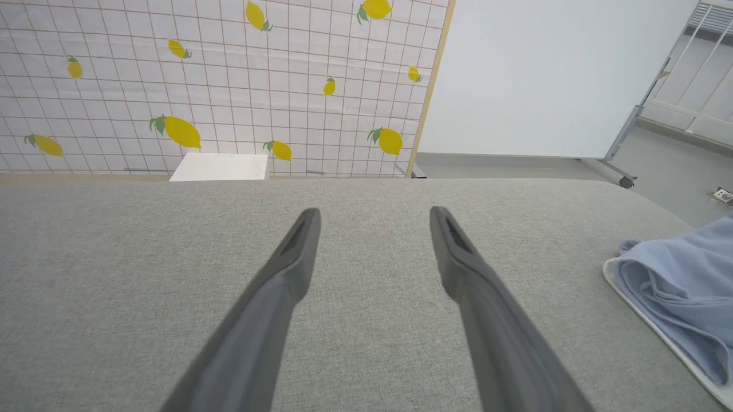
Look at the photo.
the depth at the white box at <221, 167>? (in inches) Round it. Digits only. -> 29
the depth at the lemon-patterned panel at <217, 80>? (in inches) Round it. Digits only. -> 27
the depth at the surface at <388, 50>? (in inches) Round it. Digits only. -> 29
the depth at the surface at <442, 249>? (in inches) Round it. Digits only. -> 3
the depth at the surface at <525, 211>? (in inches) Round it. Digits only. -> 14
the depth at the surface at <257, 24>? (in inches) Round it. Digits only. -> 25
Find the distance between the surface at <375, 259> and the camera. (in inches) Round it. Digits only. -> 10
